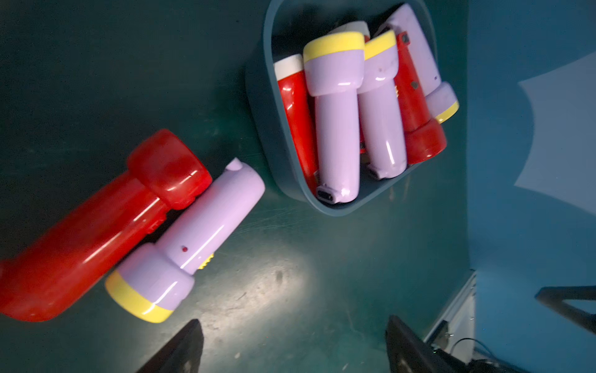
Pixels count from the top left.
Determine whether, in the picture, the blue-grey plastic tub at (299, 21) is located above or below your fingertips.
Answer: The blue-grey plastic tub at (299, 21) appears above the fingertips in the picture.
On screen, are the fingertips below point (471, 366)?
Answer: No.
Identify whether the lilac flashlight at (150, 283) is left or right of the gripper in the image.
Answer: Left!
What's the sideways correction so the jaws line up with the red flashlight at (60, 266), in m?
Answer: It's 0.133 m left.
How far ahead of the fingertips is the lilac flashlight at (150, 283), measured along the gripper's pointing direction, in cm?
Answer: Around 3.5 cm forward.
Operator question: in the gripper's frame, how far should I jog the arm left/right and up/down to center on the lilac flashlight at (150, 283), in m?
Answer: Shift 0.095 m left and 0.021 m down.
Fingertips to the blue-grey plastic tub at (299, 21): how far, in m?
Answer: Around 0.215 m, I'd say.
